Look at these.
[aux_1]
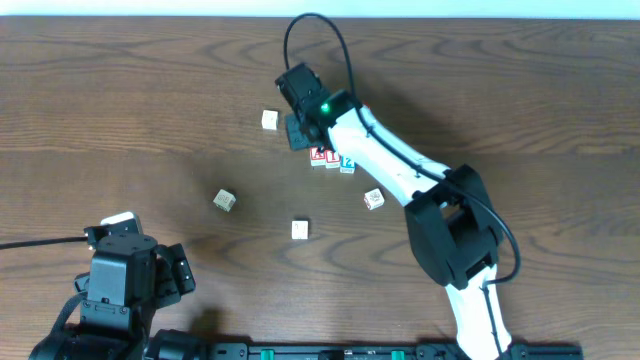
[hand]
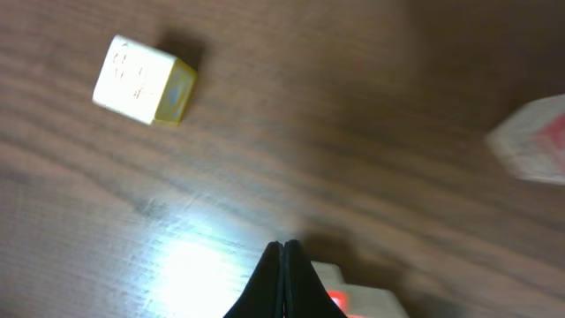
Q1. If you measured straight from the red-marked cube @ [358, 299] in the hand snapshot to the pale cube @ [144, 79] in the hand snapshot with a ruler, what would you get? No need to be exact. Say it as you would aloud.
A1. fifteen centimetres

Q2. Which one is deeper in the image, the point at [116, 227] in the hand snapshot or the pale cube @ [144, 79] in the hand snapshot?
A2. the point at [116, 227] in the hand snapshot

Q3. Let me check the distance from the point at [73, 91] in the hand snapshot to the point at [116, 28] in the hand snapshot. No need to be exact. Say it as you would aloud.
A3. four centimetres

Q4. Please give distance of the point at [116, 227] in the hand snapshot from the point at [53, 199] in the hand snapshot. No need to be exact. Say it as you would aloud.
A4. four centimetres

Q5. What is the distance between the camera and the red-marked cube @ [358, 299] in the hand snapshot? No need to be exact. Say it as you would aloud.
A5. fourteen centimetres

